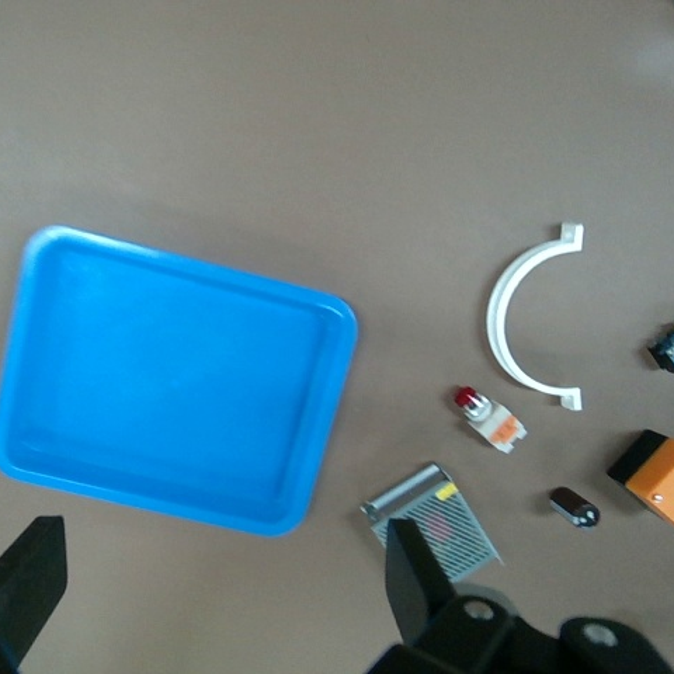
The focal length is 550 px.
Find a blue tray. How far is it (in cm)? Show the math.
Pixel: (173, 382)
Edges: (9, 345), (330, 425)
Apparent size = sqrt((330 - 9)**2 + (425 - 345)**2) = 331 px
Actual size ~ 33.5 cm
Distance = focal length * actual size / apparent size = 550 * 33.5 / 331 = 55.7 cm
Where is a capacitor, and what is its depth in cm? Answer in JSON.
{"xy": [569, 504], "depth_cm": 59.4}
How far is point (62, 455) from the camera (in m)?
0.583
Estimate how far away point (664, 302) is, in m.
0.595
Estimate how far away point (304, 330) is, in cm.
57.6
